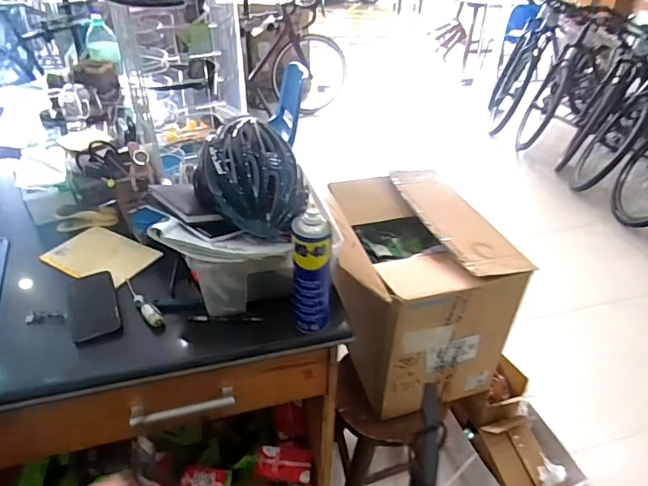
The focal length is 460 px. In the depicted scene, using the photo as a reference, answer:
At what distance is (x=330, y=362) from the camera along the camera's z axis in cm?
93.6

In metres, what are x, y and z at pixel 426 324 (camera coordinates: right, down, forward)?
(0.236, 0.188, 1.047)

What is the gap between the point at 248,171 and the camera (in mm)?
834

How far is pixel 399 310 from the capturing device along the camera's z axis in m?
0.990

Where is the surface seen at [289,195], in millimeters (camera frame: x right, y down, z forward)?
(-64, -89, 865)

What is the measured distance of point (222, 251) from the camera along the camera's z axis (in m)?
0.766

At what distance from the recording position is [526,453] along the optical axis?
4.419 ft

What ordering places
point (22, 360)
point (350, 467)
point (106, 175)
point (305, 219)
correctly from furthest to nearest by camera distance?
point (350, 467), point (106, 175), point (22, 360), point (305, 219)

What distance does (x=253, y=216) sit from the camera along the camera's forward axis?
0.823 m

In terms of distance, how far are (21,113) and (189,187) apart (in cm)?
210.7

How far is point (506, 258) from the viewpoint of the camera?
1.079 meters

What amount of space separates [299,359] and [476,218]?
0.619 m

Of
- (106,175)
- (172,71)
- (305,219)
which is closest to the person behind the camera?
(305,219)

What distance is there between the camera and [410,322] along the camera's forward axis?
101.9 cm

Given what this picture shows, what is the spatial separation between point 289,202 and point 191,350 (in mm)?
328

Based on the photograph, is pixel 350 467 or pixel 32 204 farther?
pixel 350 467

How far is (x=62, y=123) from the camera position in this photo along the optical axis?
7.589 feet

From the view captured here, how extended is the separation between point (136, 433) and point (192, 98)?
0.817 meters

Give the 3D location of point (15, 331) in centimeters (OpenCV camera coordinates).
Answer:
(-54.1, 15.7, 83.9)

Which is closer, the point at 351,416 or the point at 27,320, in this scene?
the point at 27,320

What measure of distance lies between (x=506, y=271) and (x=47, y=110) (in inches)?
92.50

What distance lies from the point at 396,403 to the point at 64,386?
0.752m

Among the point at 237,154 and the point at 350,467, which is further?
the point at 350,467
